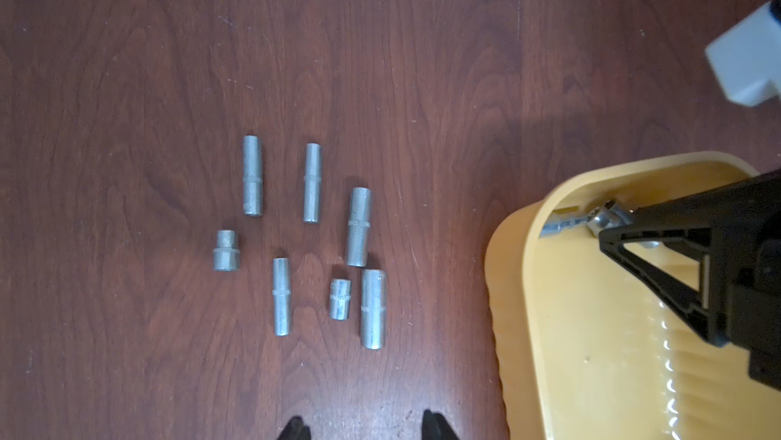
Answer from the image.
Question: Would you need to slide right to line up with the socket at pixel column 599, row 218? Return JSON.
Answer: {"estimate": true}

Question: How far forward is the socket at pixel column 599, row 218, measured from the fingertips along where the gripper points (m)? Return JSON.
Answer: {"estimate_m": 0.137}

